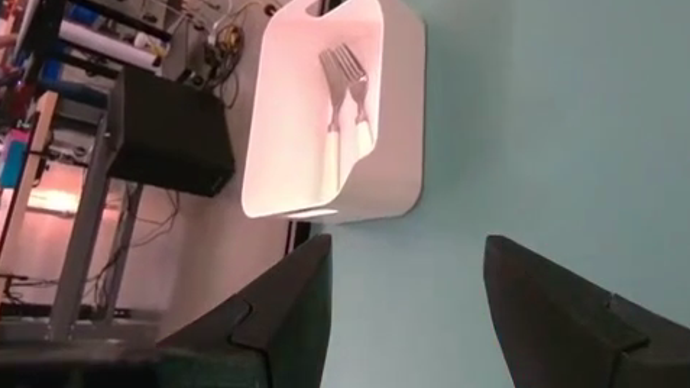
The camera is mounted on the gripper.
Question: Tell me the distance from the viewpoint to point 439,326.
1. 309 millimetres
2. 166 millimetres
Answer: 1.

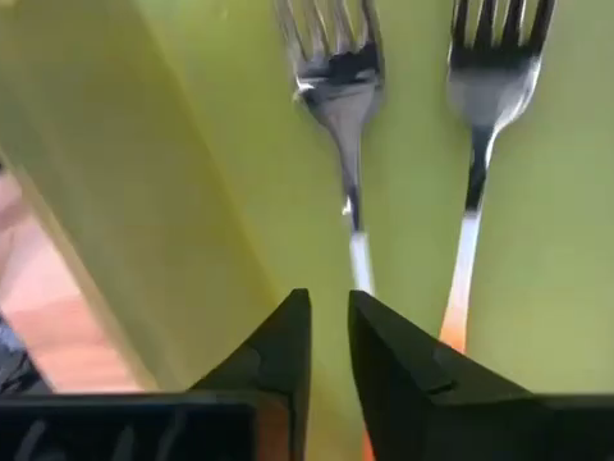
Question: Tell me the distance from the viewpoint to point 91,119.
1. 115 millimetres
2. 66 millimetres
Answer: 1.

